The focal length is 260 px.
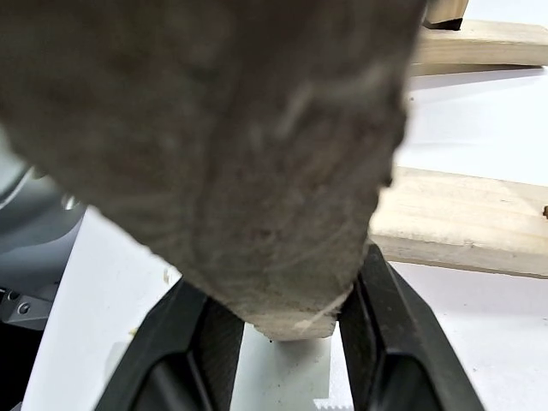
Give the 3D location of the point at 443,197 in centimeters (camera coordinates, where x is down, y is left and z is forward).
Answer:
(-1.0, -7.6, 12.1)

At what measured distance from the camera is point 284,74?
34 mm

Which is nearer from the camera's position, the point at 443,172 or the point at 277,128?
the point at 277,128

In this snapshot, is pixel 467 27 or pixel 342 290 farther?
pixel 467 27

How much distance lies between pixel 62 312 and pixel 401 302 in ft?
0.493

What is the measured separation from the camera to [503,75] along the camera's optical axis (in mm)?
207

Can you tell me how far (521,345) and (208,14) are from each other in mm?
154

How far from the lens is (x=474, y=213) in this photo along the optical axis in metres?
0.117

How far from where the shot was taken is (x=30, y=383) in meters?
0.111

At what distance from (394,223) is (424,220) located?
1.4 cm

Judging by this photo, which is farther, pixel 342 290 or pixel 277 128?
pixel 342 290

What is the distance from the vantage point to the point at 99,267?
0.453 feet

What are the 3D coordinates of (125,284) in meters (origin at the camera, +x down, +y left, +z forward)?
(0.034, 0.078, 0.132)

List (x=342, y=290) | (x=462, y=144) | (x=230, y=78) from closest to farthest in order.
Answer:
1. (x=230, y=78)
2. (x=342, y=290)
3. (x=462, y=144)

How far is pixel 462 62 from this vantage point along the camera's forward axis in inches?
8.13

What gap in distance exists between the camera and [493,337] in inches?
4.27

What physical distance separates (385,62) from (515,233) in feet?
0.398

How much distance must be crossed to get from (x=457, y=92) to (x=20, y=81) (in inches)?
9.83

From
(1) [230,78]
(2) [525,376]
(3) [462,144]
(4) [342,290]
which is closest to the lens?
(1) [230,78]

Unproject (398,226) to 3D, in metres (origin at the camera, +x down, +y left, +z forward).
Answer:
(0.004, -0.051, 0.112)

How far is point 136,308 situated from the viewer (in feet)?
0.410

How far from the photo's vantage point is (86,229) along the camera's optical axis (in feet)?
0.509
